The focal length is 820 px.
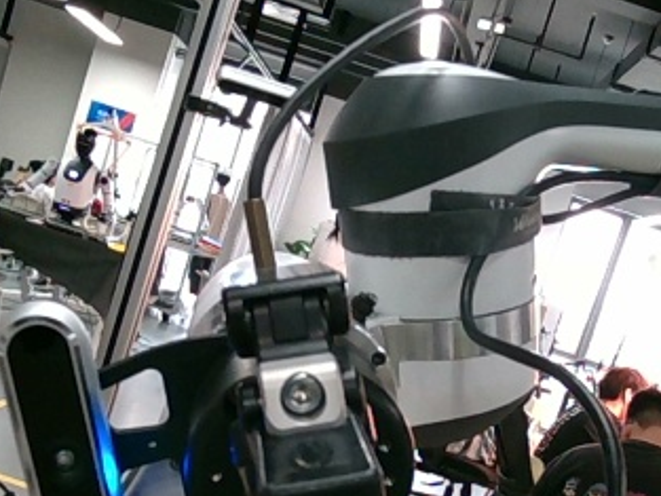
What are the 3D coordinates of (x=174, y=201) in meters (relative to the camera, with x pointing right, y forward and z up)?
(-0.229, 1.237, 0.065)

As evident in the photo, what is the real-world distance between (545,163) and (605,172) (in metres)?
0.037

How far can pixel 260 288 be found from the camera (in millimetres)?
199

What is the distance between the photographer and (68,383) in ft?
0.696

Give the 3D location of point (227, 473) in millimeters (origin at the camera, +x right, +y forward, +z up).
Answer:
(-29, 227, -64)

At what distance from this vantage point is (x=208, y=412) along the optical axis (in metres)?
0.228

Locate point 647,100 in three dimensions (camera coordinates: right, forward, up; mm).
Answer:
(151, 395, 70)

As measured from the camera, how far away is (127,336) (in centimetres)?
120.6

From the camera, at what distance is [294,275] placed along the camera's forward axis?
20.4 centimetres

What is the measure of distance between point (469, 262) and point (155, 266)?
2.985 feet

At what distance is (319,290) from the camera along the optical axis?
197 millimetres

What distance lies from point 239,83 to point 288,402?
107.7cm

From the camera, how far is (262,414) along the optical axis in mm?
175

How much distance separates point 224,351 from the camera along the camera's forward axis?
24.3 centimetres

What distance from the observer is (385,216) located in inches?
15.65
